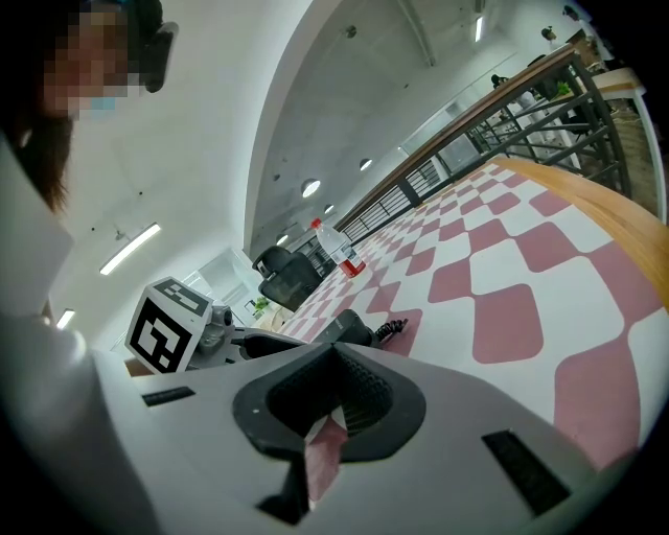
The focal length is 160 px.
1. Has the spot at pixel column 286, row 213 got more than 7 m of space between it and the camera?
No
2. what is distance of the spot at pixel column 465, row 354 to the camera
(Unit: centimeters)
10.9 cm
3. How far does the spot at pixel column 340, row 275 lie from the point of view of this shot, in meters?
0.746 m
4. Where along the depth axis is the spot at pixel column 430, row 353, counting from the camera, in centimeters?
13.9 cm
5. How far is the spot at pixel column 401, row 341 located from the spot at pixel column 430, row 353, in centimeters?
4.6 cm
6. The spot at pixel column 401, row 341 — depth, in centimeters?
18.3 cm
